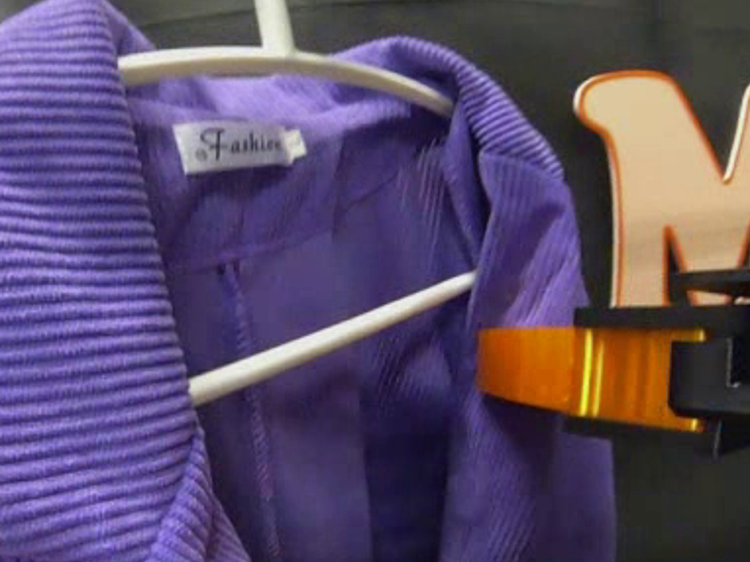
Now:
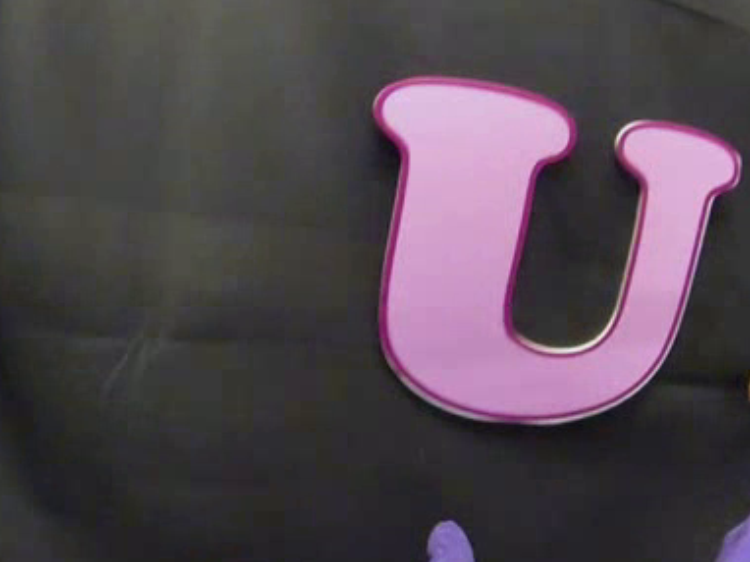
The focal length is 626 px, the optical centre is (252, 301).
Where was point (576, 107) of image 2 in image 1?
hidden
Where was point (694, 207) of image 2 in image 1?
hidden
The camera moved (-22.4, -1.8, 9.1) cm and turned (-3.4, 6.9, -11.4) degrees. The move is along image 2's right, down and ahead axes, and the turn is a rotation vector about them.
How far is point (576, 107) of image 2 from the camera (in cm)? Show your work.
Same point in image 1: hidden, so can't triangulate
Depth by eye ≈ 40.0 cm
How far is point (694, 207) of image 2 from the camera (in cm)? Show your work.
Same point in image 1: hidden, so can't triangulate
Depth by eye ≈ 40.5 cm
